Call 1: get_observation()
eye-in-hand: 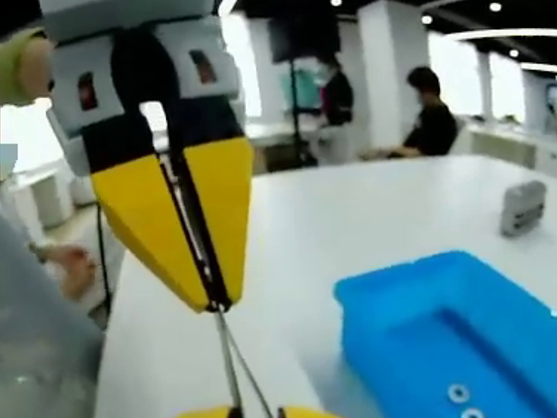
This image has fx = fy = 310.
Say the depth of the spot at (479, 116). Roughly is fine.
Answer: 4899 mm
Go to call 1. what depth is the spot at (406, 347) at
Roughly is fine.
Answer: 195 mm
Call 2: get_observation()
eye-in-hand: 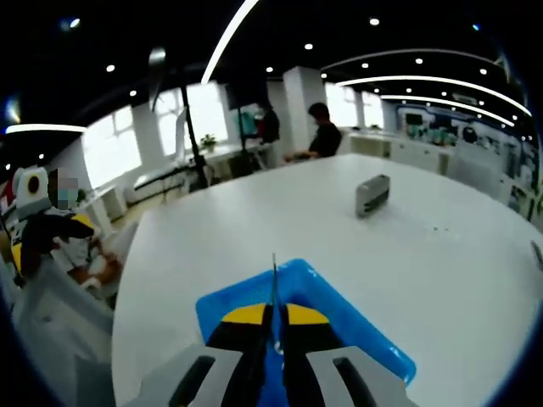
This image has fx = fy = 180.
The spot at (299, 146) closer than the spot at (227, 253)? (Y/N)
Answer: N
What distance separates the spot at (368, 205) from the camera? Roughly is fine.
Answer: 330 mm
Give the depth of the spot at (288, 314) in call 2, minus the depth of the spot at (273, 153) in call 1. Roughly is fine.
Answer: -2632 mm
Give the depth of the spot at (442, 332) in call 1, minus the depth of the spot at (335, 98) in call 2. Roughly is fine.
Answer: -4065 mm
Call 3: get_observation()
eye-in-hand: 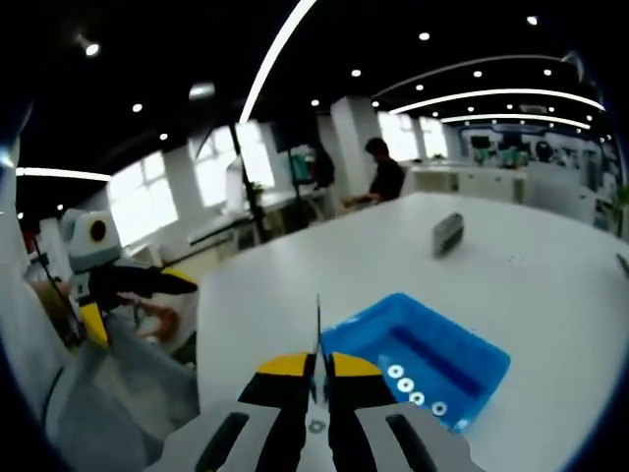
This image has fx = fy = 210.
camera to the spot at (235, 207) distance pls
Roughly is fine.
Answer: 844 mm
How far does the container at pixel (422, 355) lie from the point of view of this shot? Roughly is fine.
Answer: 198 mm
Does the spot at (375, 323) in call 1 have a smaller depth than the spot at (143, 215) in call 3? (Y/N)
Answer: Y
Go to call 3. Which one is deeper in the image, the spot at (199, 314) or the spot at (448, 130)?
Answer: the spot at (448, 130)
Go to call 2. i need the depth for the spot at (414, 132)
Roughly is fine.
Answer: 3378 mm
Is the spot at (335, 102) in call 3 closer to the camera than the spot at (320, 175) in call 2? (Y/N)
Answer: N
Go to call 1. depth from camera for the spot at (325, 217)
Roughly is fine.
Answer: 470 mm
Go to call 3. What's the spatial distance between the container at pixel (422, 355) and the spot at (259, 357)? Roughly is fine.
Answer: 216 mm
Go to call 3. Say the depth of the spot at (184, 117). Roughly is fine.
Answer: 2445 mm
